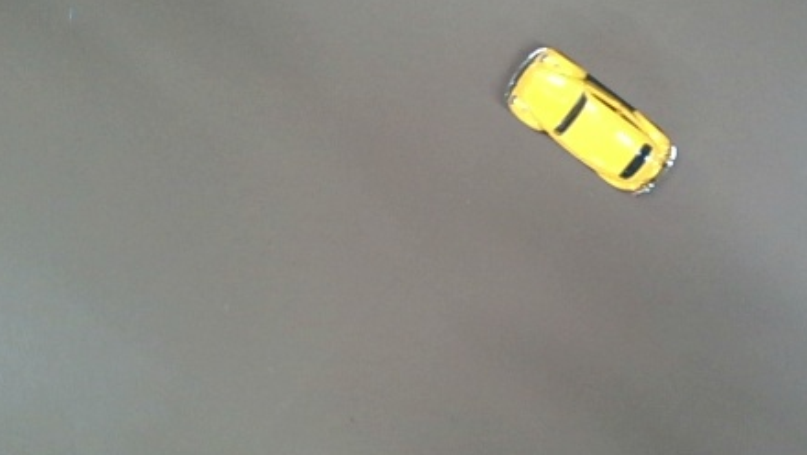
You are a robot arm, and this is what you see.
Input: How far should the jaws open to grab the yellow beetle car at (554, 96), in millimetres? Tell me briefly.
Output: The real width of the yellow beetle car at (554, 96) is roughly 44 millimetres.
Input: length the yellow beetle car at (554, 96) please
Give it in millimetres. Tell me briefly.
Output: Along its longest axis, the yellow beetle car at (554, 96) measures 106 millimetres.
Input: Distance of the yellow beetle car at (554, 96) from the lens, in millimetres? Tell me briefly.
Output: The distance between the lens and the yellow beetle car at (554, 96) is 418 millimetres.
